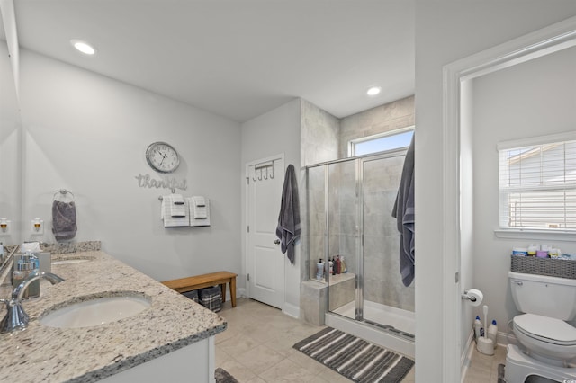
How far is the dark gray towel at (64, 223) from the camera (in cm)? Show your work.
Endpoints: (64, 201), (64, 240)
Physical span ≈ 36.3 cm
Apparent span = 240 - 201 = 39 px
Focal length ≈ 250 px
Distance = focal length × physical span / apparent span = 250 × 36.3 / 39 = 232.7 cm
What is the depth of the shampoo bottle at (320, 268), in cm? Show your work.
Endpoints: (320, 258), (319, 279)
Physical span ≈ 27.2 cm
Apparent span = √((320 - 319)² + (279 - 258)²) = 21 px
Distance = focal length × physical span / apparent span = 250 × 27.2 / 21 = 323.8 cm
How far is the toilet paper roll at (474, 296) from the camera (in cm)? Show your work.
Endpoints: (475, 288), (475, 306)
Physical span ≈ 12.0 cm
Apparent span = 306 - 288 = 18 px
Distance = focal length × physical span / apparent span = 250 × 12.0 / 18 = 166.7 cm
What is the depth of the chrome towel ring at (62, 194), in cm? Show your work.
Endpoints: (53, 195), (74, 195)
Physical span ≈ 20.1 cm
Apparent span = 74 - 53 = 21 px
Distance = focal length × physical span / apparent span = 250 × 20.1 / 21 = 239.3 cm
